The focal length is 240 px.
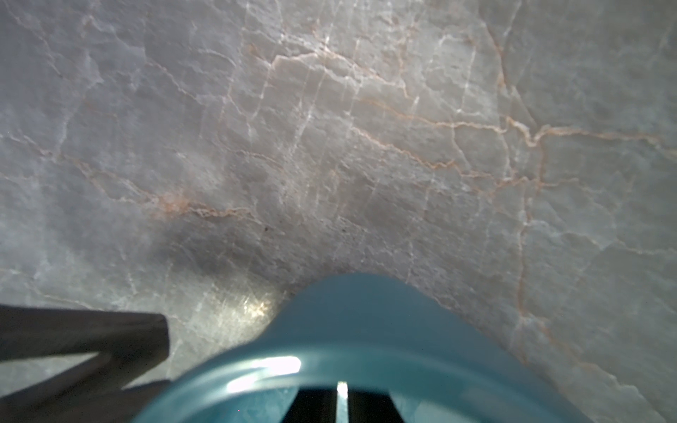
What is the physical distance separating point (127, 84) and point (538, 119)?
0.171 meters

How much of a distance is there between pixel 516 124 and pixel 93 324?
153 millimetres

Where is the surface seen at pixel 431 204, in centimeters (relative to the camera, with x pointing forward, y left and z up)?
(9.5, -3.7, 0.1)

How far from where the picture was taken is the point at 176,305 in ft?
0.363

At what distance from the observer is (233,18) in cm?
9.8

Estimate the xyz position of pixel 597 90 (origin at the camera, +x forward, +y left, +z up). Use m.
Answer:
(0.086, -0.094, 0.040)

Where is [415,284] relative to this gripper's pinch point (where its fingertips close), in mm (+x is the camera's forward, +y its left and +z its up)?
(3, -31, 21)

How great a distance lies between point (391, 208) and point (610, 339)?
0.097 metres

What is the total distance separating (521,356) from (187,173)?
0.158 m

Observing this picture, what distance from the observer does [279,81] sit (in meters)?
0.098

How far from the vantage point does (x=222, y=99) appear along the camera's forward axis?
0.332ft

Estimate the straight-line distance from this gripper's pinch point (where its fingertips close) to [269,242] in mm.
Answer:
48

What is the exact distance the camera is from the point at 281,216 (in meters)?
0.102

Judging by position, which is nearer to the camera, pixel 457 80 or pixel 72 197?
pixel 457 80

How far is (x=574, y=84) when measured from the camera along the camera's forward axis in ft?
0.286

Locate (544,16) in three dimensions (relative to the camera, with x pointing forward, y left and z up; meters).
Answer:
(0.086, -0.075, 0.065)

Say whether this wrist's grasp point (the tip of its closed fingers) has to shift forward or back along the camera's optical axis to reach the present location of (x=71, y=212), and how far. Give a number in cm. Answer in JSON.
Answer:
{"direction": "forward", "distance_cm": 1.8}

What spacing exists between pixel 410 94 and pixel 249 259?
0.093 meters

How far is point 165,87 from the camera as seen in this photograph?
0.339 ft

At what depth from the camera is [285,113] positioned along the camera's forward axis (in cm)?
9.9

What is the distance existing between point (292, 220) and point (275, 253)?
0.016 meters

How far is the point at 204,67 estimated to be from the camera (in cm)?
10.1

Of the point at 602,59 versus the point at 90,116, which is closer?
the point at 602,59

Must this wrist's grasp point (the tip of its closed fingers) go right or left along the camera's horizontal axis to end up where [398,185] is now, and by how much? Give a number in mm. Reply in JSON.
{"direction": "right", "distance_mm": 23}
